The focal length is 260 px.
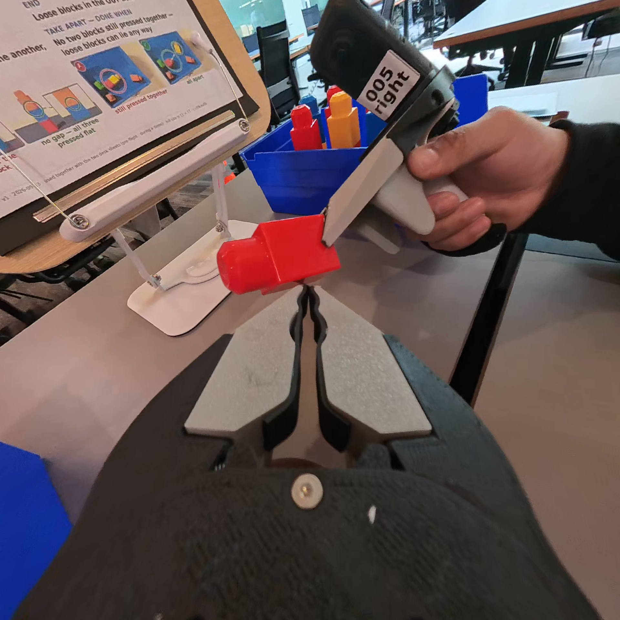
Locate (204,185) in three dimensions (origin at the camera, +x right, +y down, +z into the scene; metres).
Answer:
(-1.242, -1.462, 3.055)

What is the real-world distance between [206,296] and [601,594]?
15.34 inches

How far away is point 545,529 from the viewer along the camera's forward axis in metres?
0.140

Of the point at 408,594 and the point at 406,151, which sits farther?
the point at 406,151

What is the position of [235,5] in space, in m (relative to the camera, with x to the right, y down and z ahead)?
(-1.294, -5.325, 4.542)

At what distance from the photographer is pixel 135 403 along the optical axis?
268 mm

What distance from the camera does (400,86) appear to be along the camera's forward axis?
0.198 m

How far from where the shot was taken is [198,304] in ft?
1.124

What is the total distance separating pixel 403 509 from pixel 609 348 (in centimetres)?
24.5

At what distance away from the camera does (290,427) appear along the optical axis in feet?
0.250

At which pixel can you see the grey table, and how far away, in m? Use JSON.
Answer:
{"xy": [84, 369], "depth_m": 0.323}

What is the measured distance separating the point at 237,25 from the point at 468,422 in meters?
6.948

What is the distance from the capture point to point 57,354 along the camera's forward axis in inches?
14.01

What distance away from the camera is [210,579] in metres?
0.040

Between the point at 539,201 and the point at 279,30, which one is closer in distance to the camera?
the point at 539,201

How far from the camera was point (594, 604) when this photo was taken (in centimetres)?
12.1

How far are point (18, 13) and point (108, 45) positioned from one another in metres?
0.053

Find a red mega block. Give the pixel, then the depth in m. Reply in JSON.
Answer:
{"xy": [285, 255], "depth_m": 0.127}

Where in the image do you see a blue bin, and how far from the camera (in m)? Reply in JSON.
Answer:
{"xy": [302, 178], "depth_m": 0.365}

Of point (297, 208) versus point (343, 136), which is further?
point (297, 208)

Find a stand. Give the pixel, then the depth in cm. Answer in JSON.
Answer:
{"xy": [161, 177], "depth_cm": 23.9}
